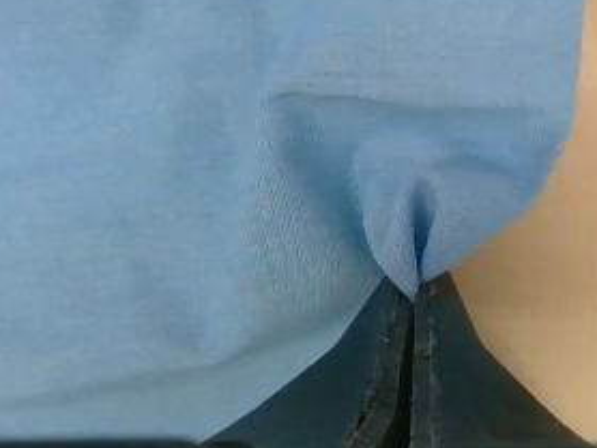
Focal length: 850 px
### What's the distance to the surface at [333, 52] from the camera position?
6.5 inches

### Given the surface at [46, 320] and the surface at [428, 425], return the one closer to the camera.
the surface at [428, 425]

### Estimate how far the surface at [286, 350] lies from the surface at [396, 136] in the physical scene.
1.9 inches

